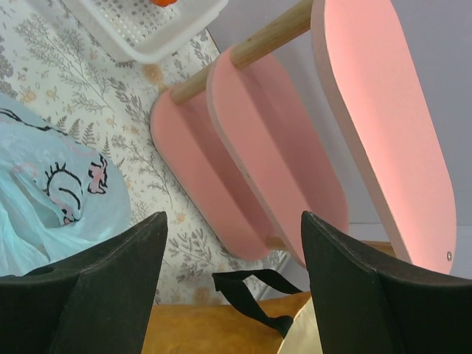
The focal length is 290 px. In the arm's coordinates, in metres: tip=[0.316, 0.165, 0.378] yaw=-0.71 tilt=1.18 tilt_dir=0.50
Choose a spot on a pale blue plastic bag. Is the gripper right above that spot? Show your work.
Pale blue plastic bag: pixel (64, 198)
Spot straight below the gripper: (113, 223)
Offset right in the image ~ -0.050 m
Offset up in the image ~ 0.019 m
Image right, in the arm's axes = (cos(yaw), sin(yaw)) = (cos(-0.71), sin(-0.71)) = (0.758, -0.652)
Image up, in the arm's axes = (-sin(yaw), cos(yaw)) = (0.652, 0.758)
Move = offset right * image right + offset up * image up = -0.050 * (0.758, -0.652) + 0.019 * (0.652, 0.758) = (-0.026, 0.047) m
New position = tip + move = (0.316, 0.165) + (-0.026, 0.047) = (0.290, 0.212) m
Distance to move = sqrt((-0.026)**2 + 0.047**2) = 0.054 m
Lined up (within 0.02 m)? 0.054 >= 0.02, so no
